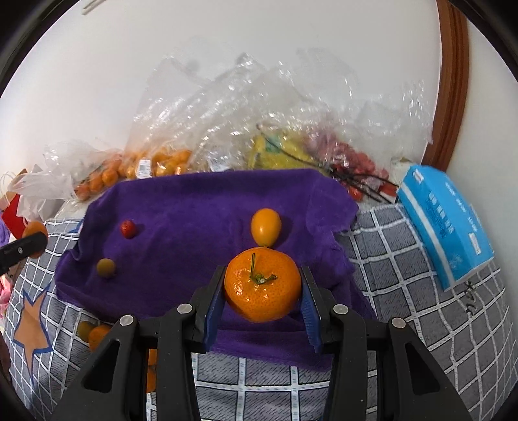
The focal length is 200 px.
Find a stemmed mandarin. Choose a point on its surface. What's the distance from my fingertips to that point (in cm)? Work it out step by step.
Where the fingertips would meet: at (264, 275), depth ≈ 12.9 cm
Stemmed mandarin: at (262, 287), depth ≈ 8.9 cm
Ahead = object depth − fingertip depth = 8.9 − 12.9 = -4.0 cm
Right of the fingertips ≈ -0.1 cm
Down from the fingertips ≈ -0.6 cm
Straight-line distance = √(ahead² + right² + down²) = √((-4.0)² + (-0.1)² + (-0.6)²) = 4.0 cm
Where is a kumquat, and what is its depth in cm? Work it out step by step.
Location: (265, 227)
Edge pixels: (250, 228), (281, 228)
Size in pixels = 281 − 250 = 31 px
Physical size ≈ 3.2 cm
Distance = focal length × physical size ÷ size in pixels = 200 × 3.2 ÷ 31 = 20.6 cm
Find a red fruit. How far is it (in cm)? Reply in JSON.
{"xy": [129, 228], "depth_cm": 22.5}
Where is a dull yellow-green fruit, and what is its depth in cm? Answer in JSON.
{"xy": [106, 267], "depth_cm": 17.9}
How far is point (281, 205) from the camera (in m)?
0.252
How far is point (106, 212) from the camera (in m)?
0.246
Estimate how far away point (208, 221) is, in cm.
24.3
